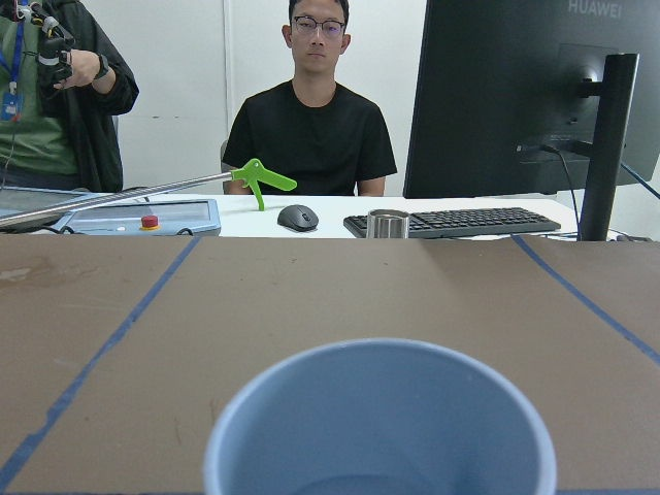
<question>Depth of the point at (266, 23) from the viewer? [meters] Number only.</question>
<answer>2.292</answer>
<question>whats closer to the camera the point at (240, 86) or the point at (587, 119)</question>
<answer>point at (587, 119)</answer>
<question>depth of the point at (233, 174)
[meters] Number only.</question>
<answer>1.082</answer>
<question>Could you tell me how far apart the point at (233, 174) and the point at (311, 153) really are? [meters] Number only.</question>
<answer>0.415</answer>
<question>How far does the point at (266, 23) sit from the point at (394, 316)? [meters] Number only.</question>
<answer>2.232</answer>
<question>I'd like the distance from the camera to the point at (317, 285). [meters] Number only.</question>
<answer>0.461</answer>
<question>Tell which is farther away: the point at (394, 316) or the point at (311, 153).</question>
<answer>point at (311, 153)</answer>
